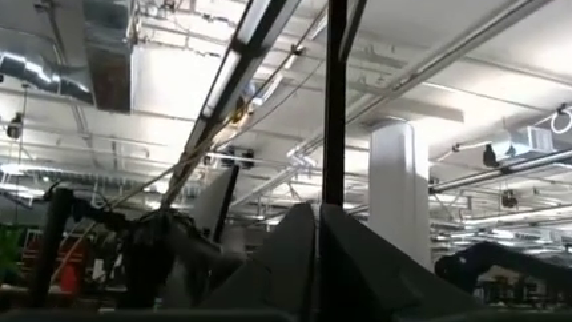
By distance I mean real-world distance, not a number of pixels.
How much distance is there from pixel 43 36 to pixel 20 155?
7.508ft

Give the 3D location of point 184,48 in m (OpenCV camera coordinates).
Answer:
(-0.758, -0.837, 3.160)

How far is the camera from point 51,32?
3.154 meters

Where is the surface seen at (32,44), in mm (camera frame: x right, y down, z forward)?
(-1987, -912, 3283)

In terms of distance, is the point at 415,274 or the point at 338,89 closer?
the point at 415,274

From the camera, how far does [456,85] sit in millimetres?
3575

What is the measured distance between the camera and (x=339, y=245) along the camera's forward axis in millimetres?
82

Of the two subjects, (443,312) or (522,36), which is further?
(522,36)

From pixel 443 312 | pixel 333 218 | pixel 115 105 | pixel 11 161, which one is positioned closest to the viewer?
pixel 443 312

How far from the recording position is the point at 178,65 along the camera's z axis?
3.484 meters

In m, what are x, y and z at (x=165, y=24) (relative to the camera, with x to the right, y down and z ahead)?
(-0.869, -0.983, 3.050)

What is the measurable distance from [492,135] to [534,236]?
1906 millimetres

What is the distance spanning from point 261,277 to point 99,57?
11.107ft

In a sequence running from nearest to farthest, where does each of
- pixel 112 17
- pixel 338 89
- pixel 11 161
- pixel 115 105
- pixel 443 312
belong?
pixel 443 312 → pixel 338 89 → pixel 112 17 → pixel 115 105 → pixel 11 161

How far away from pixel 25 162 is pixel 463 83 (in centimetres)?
477.2

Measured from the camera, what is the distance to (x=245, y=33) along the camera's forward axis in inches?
87.35

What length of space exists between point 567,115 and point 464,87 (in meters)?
0.989

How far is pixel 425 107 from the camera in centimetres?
393.3

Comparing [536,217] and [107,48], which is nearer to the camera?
[107,48]

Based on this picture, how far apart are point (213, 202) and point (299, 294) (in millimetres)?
1243

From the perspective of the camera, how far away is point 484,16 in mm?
2738

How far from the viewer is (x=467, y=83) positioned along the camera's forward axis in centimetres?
351.7

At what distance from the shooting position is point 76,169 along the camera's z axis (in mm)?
5067
